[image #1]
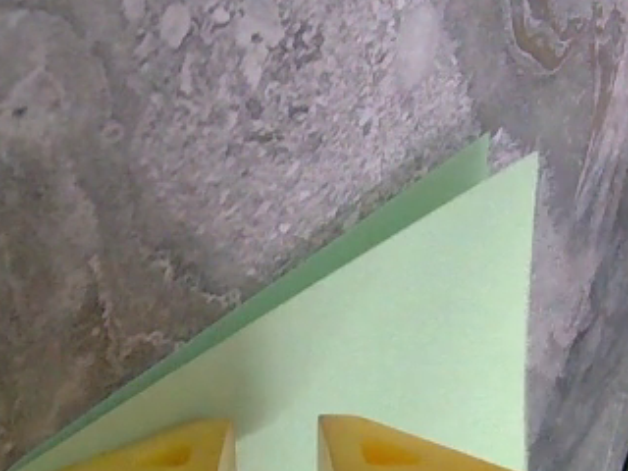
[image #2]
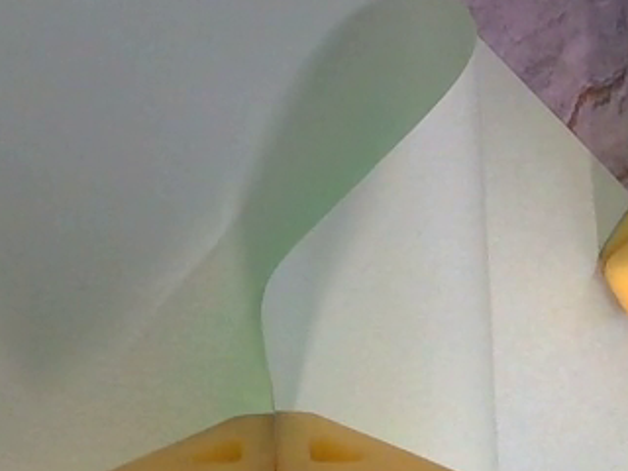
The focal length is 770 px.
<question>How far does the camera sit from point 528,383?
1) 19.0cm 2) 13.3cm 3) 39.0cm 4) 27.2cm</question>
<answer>2)</answer>
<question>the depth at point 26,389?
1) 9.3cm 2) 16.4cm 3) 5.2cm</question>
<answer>1)</answer>
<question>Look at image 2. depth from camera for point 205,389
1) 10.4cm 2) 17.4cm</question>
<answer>1)</answer>
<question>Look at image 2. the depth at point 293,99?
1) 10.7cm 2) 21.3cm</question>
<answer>1)</answer>
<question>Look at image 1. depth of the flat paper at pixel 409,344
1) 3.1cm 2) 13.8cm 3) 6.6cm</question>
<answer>2)</answer>
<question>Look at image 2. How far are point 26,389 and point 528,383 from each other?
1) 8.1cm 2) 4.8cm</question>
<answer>1)</answer>
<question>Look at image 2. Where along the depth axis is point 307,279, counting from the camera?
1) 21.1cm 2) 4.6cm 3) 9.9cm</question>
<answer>3)</answer>
